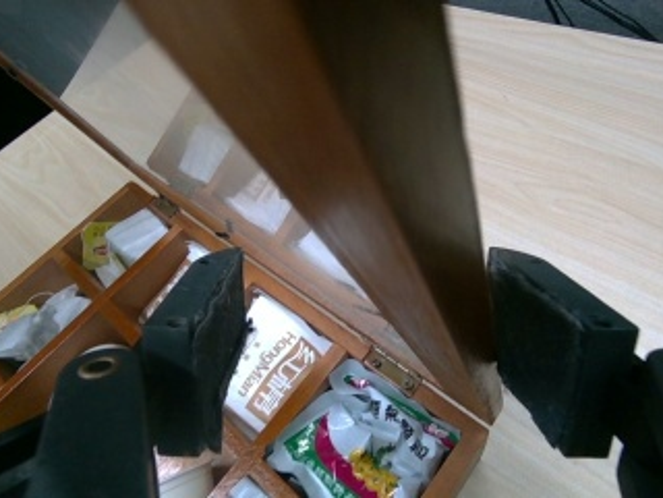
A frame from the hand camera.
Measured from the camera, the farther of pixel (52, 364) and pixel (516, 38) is pixel (516, 38).
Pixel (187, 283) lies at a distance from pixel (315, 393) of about 121 mm.
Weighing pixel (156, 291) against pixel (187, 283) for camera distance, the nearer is pixel (187, 283).
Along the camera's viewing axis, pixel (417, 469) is 173 mm out.
